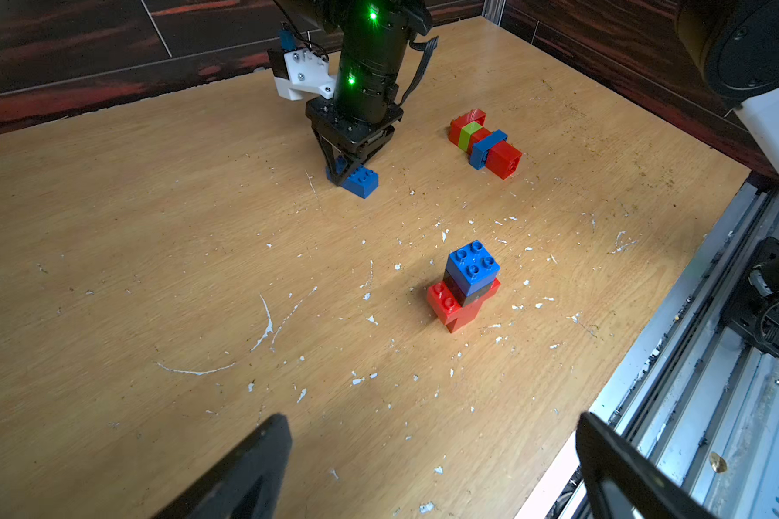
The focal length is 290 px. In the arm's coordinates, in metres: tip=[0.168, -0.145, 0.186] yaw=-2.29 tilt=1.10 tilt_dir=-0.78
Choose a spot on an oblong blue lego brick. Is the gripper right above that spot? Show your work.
Oblong blue lego brick: at (360, 180)
Where the gripper would land: (399, 461)
Offset right in the picture ≈ -0.065 m
Offset up in the picture ≈ 0.284 m
Picture right, in the arm's axes = (cos(yaw), sin(yaw)) = (cos(-2.29), sin(-2.29)) = (-0.659, -0.752)
Picture up, in the arm's axes = (-sin(yaw), cos(yaw)) = (0.752, -0.659)
Move = offset right · picture right + offset up · picture up = -0.065 · (-0.659, -0.752) + 0.284 · (0.752, -0.659) = (0.256, -0.138) m
Target = tip + move = (0.168, -0.145) + (0.256, -0.138) = (0.424, -0.283) m
Length of the move = √(0.256² + (-0.138)²) = 0.291 m
Lined up (within 0.02 m)? 0.291 ≥ 0.02, so no
